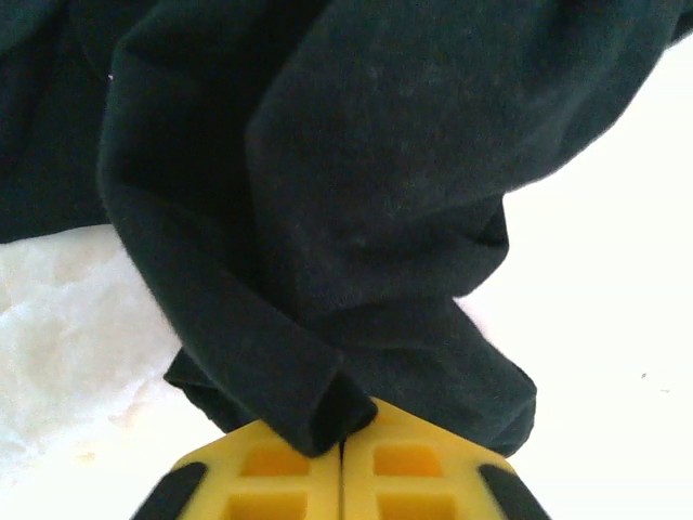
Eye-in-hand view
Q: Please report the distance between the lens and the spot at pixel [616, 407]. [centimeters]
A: 15.3
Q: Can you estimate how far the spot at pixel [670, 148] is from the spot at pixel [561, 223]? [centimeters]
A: 4.5
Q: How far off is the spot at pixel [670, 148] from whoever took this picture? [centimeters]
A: 15.0
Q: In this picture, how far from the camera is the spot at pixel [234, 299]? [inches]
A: 3.0
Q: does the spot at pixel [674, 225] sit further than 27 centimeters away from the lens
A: No
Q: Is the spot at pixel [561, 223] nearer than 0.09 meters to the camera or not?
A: No
